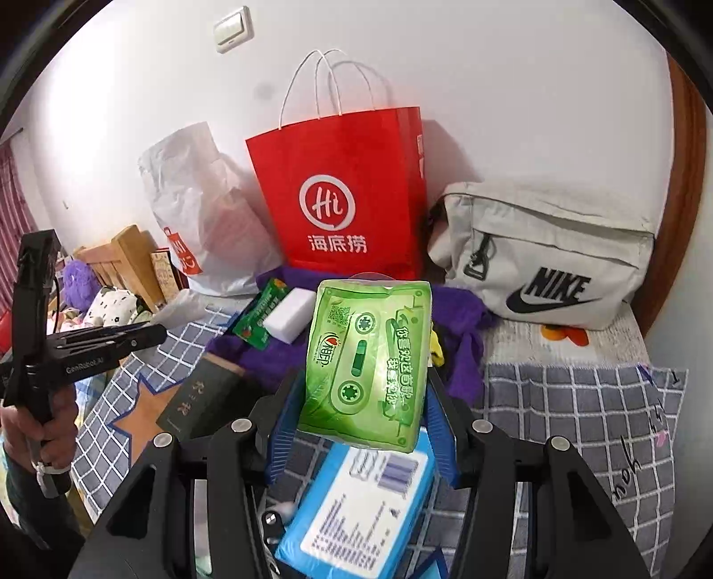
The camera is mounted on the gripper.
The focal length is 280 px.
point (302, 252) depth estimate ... 442 millimetres
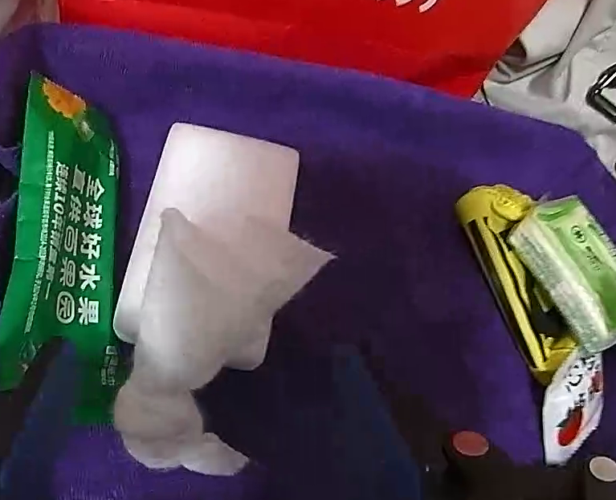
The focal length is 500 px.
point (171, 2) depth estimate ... 181 millimetres
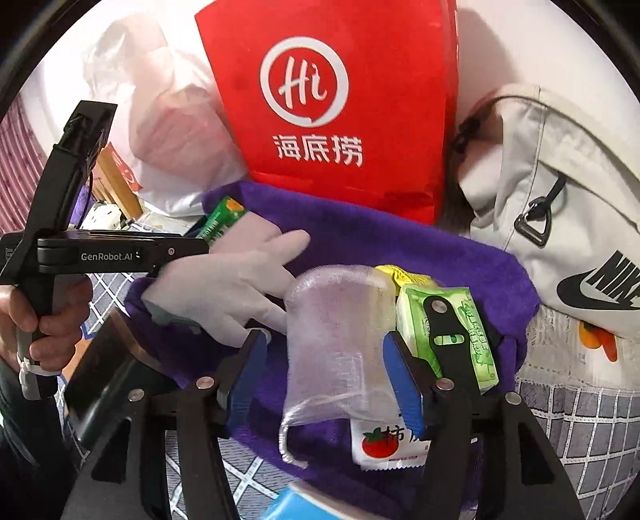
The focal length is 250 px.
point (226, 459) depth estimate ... 134 millimetres
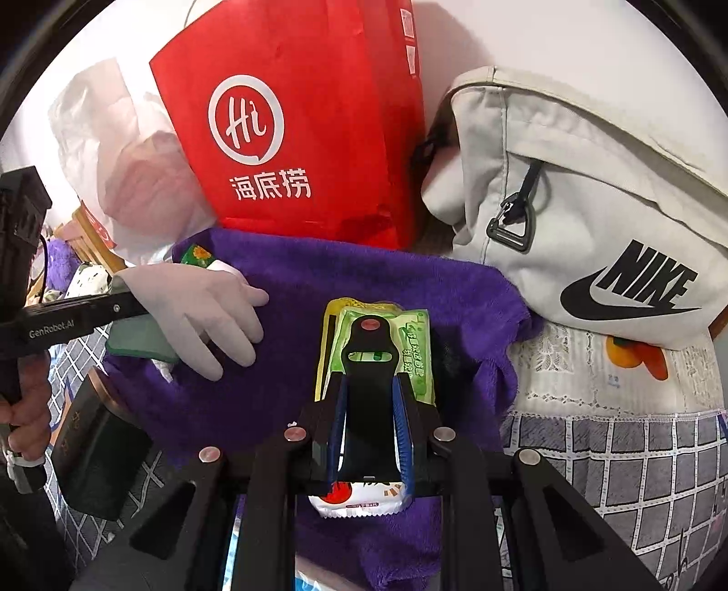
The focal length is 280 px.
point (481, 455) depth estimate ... 67 millimetres
